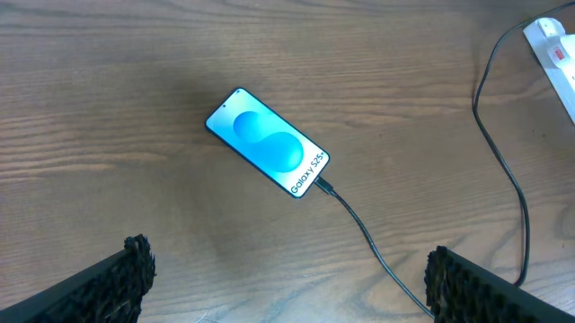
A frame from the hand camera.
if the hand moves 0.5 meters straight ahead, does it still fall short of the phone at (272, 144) No
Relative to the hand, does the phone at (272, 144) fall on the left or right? left
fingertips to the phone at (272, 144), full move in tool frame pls Left by 0.022 meters, then down by 0.074 meters, then forward by 0.276 meters
